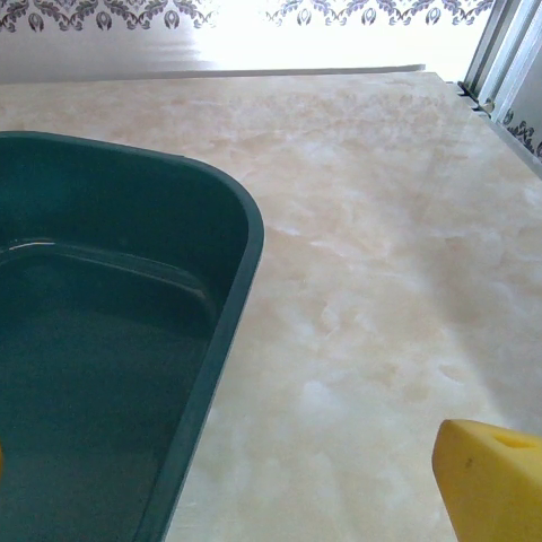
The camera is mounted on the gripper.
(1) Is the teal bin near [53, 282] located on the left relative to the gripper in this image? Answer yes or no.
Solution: Yes
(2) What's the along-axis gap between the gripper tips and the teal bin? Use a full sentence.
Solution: The approach depth from the fingertips to the teal bin is about 0.133 meters.
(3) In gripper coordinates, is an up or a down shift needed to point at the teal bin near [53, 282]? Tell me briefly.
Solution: Go down.
